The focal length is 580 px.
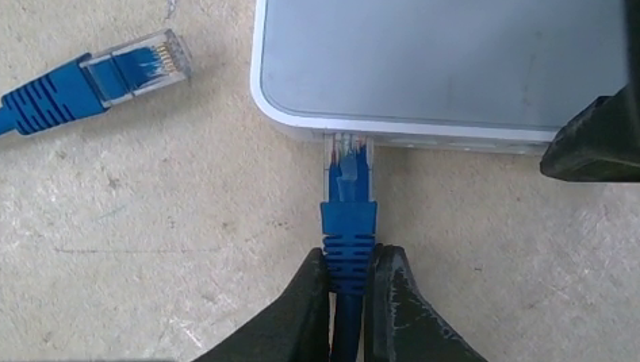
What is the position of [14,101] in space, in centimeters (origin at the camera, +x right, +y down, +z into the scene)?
(-7.1, -1.9, 14.4)

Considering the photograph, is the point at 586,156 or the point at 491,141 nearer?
the point at 586,156

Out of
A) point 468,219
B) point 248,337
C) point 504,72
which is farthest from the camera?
point 468,219

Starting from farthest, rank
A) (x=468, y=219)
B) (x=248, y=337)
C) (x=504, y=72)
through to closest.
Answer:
(x=468, y=219) → (x=504, y=72) → (x=248, y=337)

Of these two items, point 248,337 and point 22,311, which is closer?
point 248,337

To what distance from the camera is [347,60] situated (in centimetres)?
13.0

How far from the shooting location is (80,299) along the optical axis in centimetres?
16.3

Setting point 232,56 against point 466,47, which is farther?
point 232,56

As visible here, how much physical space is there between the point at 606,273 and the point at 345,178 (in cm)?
7.9

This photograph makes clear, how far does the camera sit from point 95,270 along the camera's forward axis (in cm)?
16.2

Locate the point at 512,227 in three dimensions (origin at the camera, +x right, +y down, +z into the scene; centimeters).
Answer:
(5.3, 1.3, 15.4)

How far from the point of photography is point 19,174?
0.537ft

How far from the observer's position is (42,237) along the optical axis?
0.163 m

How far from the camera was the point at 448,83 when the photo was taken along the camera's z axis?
12.8 cm

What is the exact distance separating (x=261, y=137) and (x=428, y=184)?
0.047 metres

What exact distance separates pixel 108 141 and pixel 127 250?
0.097 ft

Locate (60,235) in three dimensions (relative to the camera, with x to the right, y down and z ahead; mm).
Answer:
(-68, 14, 163)

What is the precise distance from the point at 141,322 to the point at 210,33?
0.260 ft

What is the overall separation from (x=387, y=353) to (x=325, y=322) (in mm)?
34

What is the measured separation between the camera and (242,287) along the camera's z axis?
159 mm

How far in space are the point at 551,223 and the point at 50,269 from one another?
134mm

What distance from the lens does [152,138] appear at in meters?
0.161

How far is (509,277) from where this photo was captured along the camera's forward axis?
15.4 centimetres
